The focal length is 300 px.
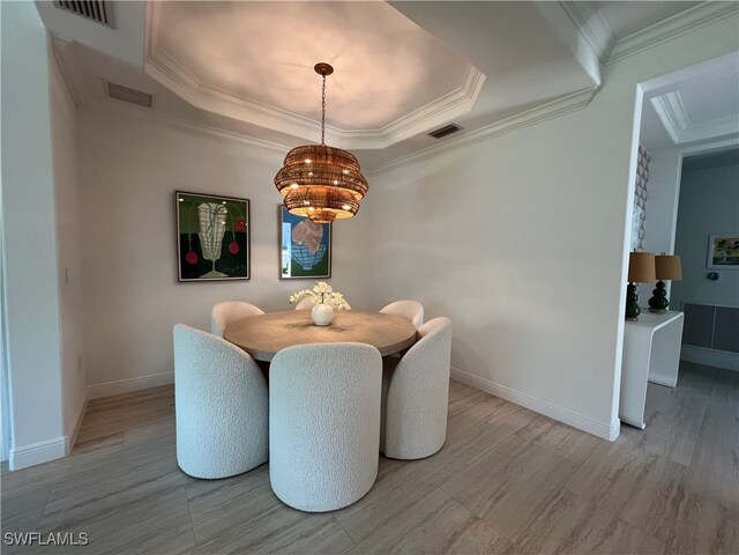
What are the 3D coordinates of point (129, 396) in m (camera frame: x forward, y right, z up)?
(2.81, -2.23, -1.10)

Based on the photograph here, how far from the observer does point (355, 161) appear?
6.93 feet

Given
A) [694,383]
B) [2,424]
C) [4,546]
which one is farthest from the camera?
[694,383]

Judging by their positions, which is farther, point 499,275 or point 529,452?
point 499,275

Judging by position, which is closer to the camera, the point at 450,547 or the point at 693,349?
the point at 450,547

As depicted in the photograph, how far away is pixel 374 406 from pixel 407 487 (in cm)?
56

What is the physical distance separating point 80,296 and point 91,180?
3.30 feet

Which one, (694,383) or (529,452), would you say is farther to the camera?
(694,383)

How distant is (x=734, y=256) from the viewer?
3904 mm

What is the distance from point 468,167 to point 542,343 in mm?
1884

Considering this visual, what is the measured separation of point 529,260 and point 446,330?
1257mm

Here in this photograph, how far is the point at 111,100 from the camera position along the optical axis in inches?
101

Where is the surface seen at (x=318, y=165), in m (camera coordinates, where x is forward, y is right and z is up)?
(1.99, -0.34, 0.73)

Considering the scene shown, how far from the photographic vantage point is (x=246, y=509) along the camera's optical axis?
1.60m

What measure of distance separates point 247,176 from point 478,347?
3137mm

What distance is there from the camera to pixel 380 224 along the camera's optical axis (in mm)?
4289

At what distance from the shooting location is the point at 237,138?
3.27 metres

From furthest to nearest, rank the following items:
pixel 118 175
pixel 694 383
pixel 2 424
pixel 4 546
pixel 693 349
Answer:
pixel 693 349, pixel 694 383, pixel 118 175, pixel 2 424, pixel 4 546

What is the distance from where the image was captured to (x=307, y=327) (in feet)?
7.67

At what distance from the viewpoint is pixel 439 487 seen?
1.78 metres

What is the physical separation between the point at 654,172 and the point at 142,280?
5.87 metres

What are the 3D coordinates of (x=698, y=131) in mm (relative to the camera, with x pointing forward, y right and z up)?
(3236, 3516, 1563)

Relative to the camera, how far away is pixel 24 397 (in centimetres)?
183
